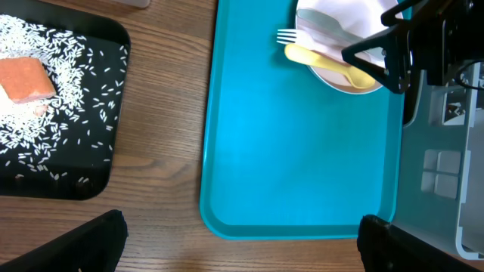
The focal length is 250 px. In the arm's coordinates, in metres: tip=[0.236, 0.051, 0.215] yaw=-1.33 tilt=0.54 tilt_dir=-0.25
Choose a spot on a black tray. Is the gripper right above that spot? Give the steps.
Black tray: pixel (78, 159)
Where the gripper would land: (194, 164)
Gap right in the picture ≈ -0.129 m
Gap up in the picture ≈ 0.008 m
Picture right, in the arm's axes = (cos(yaw), sin(yaw)) = (cos(-1.33), sin(-1.33)) = (0.238, -0.971)
Picture up, in the arm's axes = (-sin(yaw), cos(yaw)) = (0.971, 0.238)
Move = gap right * picture right + gap up * picture up = -0.129 * (0.238, -0.971) + 0.008 * (0.971, 0.238) = (-0.023, 0.127) m
Goal = tip + move = (0.236, 0.051) + (-0.023, 0.127) = (0.213, 0.178) m
Length of the move = sqrt((-0.023)^2 + 0.127^2) = 0.129 m
Lined up (within 0.02 m)? 0.129 >= 0.02, so no
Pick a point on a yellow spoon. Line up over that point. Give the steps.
Yellow spoon: pixel (299, 55)
Where the gripper would land: (194, 164)
Gap right in the picture ≈ 0.125 m
Gap up in the picture ≈ 0.138 m
Picture right, in the arm's axes = (cos(yaw), sin(yaw)) = (cos(-1.33), sin(-1.33)) = (0.238, -0.971)
Picture up, in the arm's axes = (-sin(yaw), cos(yaw)) = (0.971, 0.238)
Move = gap right * picture right + gap up * picture up = 0.125 * (0.238, -0.971) + 0.138 * (0.971, 0.238) = (0.164, -0.089) m
Goal = tip + move = (0.236, 0.051) + (0.164, -0.089) = (0.400, -0.038) m
Length of the move = sqrt(0.164^2 + (-0.089)^2) = 0.187 m
Lined up before the move (within 0.02 m)? 0.187 >= 0.02, so no
